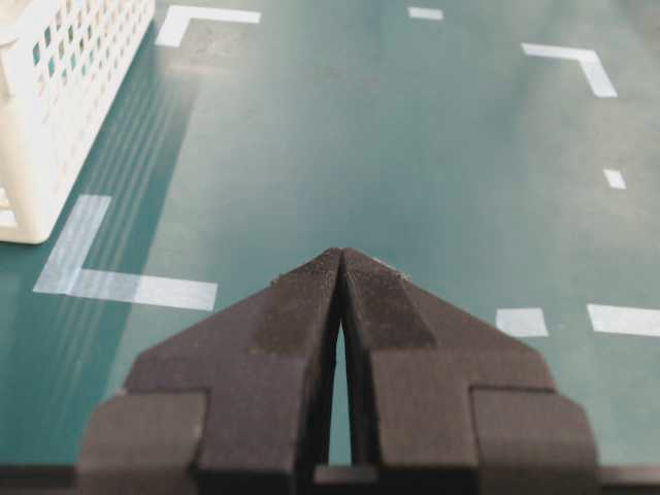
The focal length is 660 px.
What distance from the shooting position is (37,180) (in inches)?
12.62

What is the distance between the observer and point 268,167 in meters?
0.416

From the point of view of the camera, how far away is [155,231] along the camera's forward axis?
36.6cm

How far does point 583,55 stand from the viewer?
57.3 cm

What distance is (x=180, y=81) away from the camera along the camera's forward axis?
47.5 centimetres

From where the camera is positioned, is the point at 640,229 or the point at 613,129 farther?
the point at 613,129

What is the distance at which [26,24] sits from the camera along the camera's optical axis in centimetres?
27.0

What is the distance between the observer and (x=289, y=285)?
12.1 centimetres

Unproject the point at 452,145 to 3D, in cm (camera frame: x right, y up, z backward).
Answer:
(9.3, 6.7, -45.4)

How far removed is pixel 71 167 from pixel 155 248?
7.0cm

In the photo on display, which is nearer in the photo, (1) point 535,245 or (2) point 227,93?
(1) point 535,245

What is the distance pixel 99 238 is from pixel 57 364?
8.2cm

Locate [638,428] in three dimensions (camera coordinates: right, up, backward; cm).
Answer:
(15.1, -8.8, -30.8)

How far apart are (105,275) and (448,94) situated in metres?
0.295

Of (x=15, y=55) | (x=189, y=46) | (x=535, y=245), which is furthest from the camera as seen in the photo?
(x=189, y=46)

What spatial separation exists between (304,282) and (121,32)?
0.376m

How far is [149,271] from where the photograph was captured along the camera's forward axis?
345 millimetres

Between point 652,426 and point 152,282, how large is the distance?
256mm

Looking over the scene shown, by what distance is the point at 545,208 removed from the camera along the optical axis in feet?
1.367

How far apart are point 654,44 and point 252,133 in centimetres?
40.7

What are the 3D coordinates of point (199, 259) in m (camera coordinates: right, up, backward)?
(-0.064, -0.009, -0.355)

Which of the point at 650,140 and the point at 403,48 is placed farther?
the point at 403,48

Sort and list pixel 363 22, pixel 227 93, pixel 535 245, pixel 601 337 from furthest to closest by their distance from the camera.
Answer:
pixel 363 22, pixel 227 93, pixel 535 245, pixel 601 337
